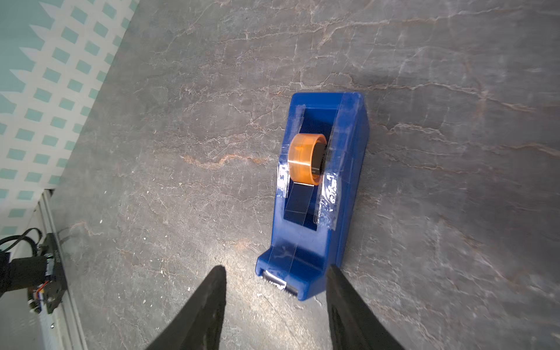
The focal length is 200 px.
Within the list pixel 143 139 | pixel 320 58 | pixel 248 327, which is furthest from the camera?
pixel 143 139

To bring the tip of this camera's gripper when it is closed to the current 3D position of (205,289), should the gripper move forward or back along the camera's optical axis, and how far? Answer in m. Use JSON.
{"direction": "back", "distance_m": 0.018}

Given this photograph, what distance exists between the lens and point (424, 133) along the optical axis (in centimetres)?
17.5

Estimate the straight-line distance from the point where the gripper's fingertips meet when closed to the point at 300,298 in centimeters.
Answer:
5.3

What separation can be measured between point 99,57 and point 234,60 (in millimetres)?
612

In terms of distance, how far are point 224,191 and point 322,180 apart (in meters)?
0.166

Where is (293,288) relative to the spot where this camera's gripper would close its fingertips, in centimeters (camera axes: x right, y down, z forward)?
(1.2, 2.8, 4.3)

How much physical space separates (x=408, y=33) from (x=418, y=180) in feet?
0.467

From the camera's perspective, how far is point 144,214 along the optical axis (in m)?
0.351

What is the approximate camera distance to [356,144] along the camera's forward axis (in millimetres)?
157

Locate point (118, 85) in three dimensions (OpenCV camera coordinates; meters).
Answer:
(-0.427, -0.213, 0.532)

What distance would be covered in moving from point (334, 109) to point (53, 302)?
0.682 meters

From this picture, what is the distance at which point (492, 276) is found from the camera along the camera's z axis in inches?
5.47

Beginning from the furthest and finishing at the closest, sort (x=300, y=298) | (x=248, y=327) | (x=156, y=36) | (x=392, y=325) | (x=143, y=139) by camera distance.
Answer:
(x=156, y=36), (x=143, y=139), (x=248, y=327), (x=392, y=325), (x=300, y=298)

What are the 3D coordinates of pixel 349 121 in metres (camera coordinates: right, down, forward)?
(0.054, -0.032, 0.143)

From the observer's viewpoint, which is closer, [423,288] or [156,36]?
[423,288]

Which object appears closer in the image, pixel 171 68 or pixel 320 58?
pixel 320 58

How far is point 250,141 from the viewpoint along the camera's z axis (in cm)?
26.9

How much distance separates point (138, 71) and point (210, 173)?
1.288 feet

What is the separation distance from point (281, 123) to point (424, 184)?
16.1cm

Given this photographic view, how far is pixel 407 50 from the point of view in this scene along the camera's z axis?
7.74 inches

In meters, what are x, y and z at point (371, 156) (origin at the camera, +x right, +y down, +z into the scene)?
(0.094, -0.012, 0.192)

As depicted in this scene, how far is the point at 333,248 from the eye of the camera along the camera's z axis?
0.157m

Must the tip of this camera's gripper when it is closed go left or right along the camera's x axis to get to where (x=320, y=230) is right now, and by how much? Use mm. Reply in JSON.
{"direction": "right", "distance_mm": 34}

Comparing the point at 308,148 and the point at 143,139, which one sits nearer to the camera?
the point at 308,148

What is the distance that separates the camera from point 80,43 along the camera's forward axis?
0.587 m

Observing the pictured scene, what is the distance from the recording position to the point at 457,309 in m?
0.143
